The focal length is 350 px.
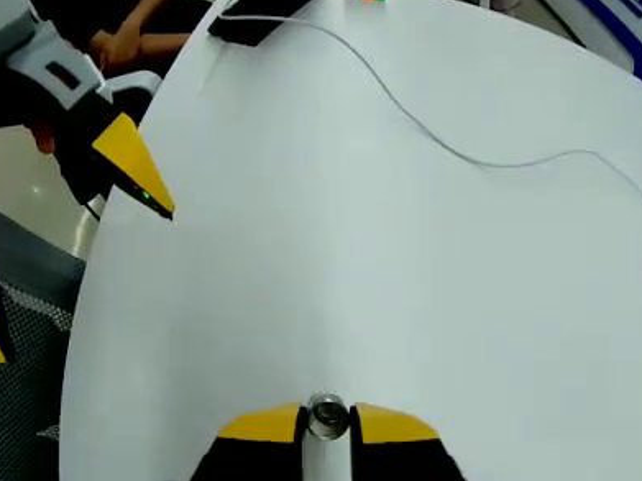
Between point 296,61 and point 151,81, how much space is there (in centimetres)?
39.2

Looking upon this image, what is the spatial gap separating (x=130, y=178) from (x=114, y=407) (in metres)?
0.154

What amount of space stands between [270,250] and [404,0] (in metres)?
0.454

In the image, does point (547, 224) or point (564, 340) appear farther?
point (547, 224)

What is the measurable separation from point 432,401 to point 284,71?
1.068 ft

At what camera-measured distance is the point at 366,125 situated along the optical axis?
29.7 cm

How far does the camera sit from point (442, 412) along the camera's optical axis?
195mm

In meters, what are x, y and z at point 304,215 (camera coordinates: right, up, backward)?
(-0.012, 0.018, -0.253)

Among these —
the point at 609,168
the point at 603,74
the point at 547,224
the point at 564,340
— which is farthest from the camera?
the point at 603,74

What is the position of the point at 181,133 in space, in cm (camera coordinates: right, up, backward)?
(-12.5, 9.6, -28.4)

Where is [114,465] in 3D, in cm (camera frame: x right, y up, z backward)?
(-13.8, -14.8, -16.4)

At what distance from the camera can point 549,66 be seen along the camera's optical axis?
15.57 inches

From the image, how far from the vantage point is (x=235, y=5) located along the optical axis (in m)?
0.300

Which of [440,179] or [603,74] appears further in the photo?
[603,74]

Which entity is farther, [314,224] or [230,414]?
[314,224]

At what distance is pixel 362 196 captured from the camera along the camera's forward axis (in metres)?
0.263

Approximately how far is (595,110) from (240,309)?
0.529 metres

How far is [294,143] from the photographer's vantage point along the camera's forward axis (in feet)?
0.927

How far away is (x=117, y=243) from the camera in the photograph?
0.767 feet

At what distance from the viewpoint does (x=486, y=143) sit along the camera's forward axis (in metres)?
0.300

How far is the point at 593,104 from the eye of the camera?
37.1 centimetres

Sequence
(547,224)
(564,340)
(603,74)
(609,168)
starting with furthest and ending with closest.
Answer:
(603,74), (609,168), (547,224), (564,340)

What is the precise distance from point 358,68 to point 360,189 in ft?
0.528
